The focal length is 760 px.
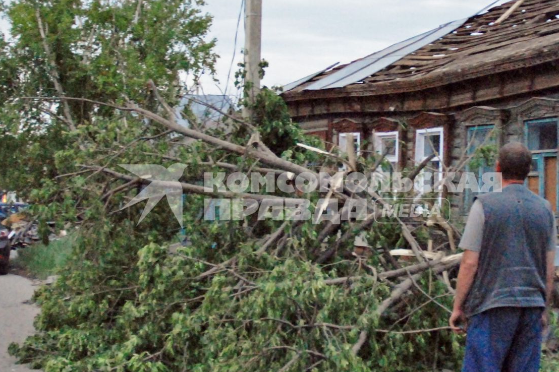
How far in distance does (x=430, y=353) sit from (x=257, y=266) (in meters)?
1.70

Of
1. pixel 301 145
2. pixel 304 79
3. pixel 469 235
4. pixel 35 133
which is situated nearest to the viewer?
pixel 469 235

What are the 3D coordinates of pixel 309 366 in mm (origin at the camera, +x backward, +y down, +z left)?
(-5119, 1225, -205)

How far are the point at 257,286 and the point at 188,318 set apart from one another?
3.10 ft

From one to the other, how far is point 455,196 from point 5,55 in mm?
16565

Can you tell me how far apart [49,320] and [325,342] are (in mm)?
3779

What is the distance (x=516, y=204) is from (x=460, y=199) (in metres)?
9.46

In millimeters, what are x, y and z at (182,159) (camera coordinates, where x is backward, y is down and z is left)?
(-7704, -267, 975)

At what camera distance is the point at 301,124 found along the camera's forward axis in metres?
17.8

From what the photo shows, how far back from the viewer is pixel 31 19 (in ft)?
76.0

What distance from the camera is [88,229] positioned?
7568 mm

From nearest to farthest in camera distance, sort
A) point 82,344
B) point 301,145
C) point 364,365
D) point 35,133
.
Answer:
1. point 364,365
2. point 82,344
3. point 301,145
4. point 35,133

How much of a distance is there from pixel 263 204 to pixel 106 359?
6.68 feet

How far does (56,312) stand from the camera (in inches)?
303

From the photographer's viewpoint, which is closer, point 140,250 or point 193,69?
point 140,250

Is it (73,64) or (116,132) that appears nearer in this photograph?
(116,132)

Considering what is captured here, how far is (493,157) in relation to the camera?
27.4ft

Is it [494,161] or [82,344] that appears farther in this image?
[494,161]

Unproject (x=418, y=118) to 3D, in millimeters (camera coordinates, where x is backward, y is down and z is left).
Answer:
(-14258, -1283, -2642)

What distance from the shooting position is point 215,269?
21.7 feet

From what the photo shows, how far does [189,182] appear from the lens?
774 centimetres

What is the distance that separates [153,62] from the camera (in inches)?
860

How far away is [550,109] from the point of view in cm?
1145
